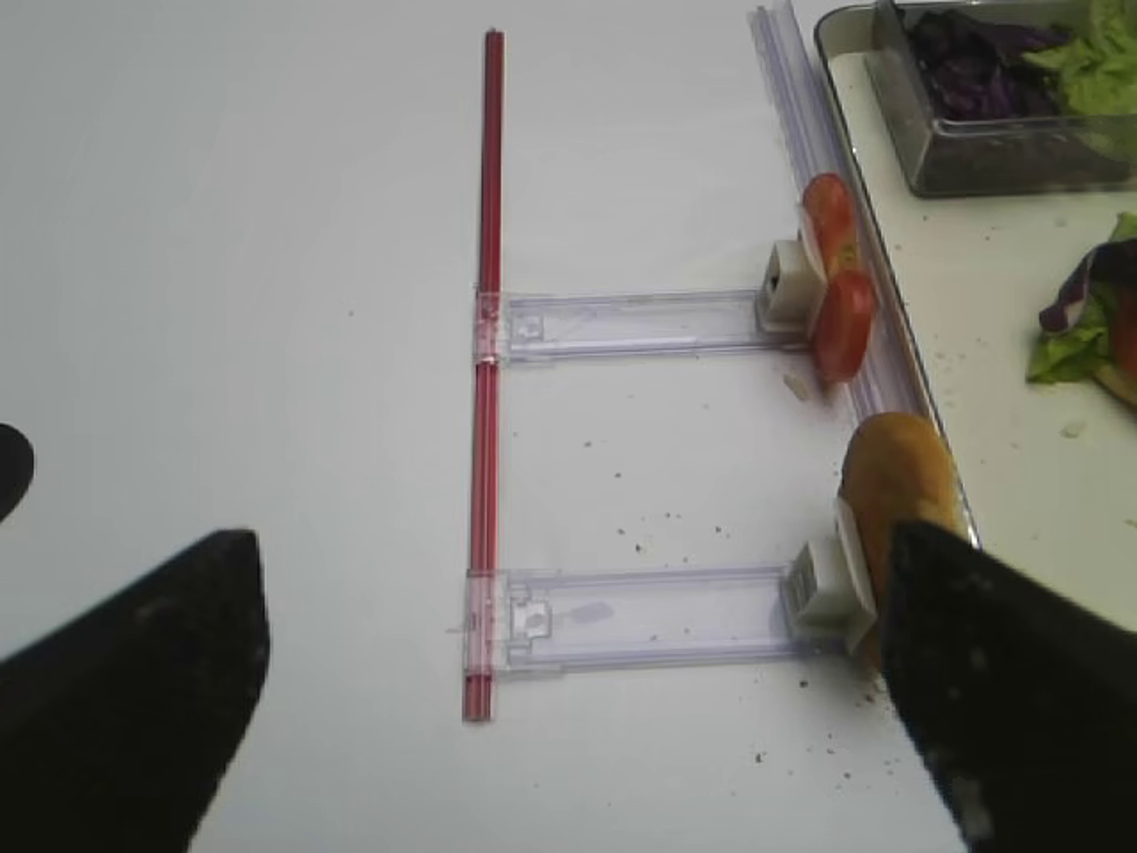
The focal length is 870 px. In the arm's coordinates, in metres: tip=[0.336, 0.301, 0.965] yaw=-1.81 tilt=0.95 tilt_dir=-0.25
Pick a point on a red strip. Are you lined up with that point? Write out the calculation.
Red strip: pixel (484, 498)
Spot straight below the gripper: (562, 808)
Offset right in the picture: about -0.032 m
Offset up in the picture: about 0.116 m
Picture right, in the arm's axes = (cos(yaw), sin(yaw)) = (cos(-1.81), sin(-1.81)) = (-0.237, -0.972)
Picture up, in the arm's axes = (-sin(yaw), cos(yaw)) = (0.972, -0.237)
Move = offset right * picture right + offset up * picture up = -0.032 * (-0.237, -0.972) + 0.116 * (0.972, -0.237) = (0.120, 0.004) m
Goal = tip + move = (0.336, 0.301) + (0.120, 0.004) = (0.456, 0.305) m
Distance to move = sqrt(0.120^2 + 0.004^2) = 0.120 m
Lined up (within 0.02 m)? 0.120 >= 0.02, so no
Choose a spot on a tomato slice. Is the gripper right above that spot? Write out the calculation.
Tomato slice: pixel (839, 345)
Spot straight below the gripper: (562, 808)
Offset right in the picture: about 0.110 m
Offset up in the picture: about 0.161 m
Picture right, in the arm's axes = (cos(yaw), sin(yaw)) = (cos(-1.81), sin(-1.81)) = (-0.237, -0.972)
Picture up, in the arm's axes = (-sin(yaw), cos(yaw)) = (0.972, -0.237)
Move = offset right * picture right + offset up * picture up = 0.110 * (-0.237, -0.972) + 0.161 * (0.972, -0.237) = (0.130, -0.145) m
Goal = tip + move = (0.336, 0.301) + (0.130, -0.145) = (0.466, 0.156) m
Distance to move = sqrt(0.130^2 + (-0.145)^2) = 0.195 m
Lined up (within 0.02 m)? 0.195 >= 0.02, so no
